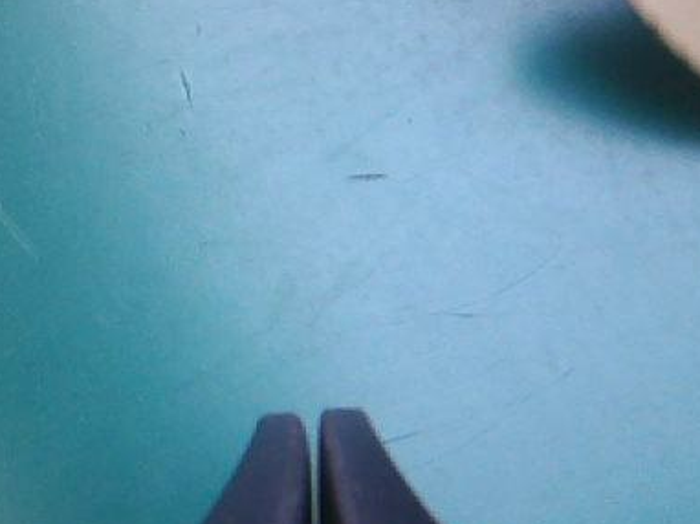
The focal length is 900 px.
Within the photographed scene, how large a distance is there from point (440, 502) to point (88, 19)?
5.76 inches

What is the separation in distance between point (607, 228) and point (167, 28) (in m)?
0.120

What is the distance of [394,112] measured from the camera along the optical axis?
0.738 ft

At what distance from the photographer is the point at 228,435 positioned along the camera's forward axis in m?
0.207

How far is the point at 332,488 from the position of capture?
0.096 meters

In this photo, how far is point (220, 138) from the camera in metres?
0.222

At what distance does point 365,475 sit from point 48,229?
142 mm

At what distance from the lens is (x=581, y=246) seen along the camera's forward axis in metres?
0.219

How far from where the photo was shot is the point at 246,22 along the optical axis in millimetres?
229

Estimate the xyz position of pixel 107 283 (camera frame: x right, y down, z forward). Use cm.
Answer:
(-5.8, 0.5, 21.3)

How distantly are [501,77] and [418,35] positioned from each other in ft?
0.077

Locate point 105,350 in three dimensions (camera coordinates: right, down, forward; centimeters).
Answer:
(-5.7, 2.1, 21.0)

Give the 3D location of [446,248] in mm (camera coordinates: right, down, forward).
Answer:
(23, -3, 218)

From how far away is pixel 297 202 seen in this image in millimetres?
219

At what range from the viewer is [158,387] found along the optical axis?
208 millimetres

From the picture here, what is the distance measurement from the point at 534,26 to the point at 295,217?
0.256 feet

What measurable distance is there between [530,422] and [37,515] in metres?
0.113

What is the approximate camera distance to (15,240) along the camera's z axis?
214 millimetres
